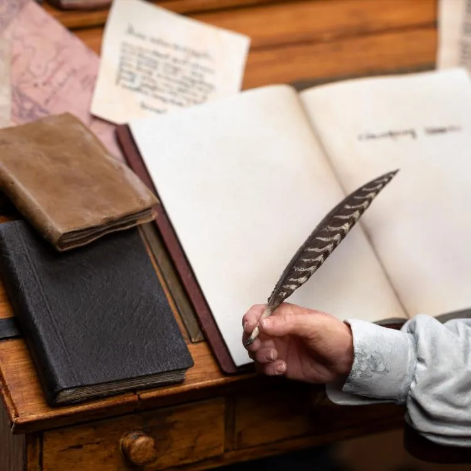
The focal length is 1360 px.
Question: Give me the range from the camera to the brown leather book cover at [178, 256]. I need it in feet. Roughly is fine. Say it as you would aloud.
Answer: five feet

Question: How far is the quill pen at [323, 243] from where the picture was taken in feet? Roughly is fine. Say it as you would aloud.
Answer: four feet

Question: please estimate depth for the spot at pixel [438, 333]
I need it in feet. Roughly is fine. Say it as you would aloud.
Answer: four feet

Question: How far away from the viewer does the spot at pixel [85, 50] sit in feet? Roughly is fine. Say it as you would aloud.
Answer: five feet

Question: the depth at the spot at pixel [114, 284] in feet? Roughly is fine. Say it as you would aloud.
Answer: four feet

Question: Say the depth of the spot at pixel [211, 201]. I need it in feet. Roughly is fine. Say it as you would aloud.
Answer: five feet

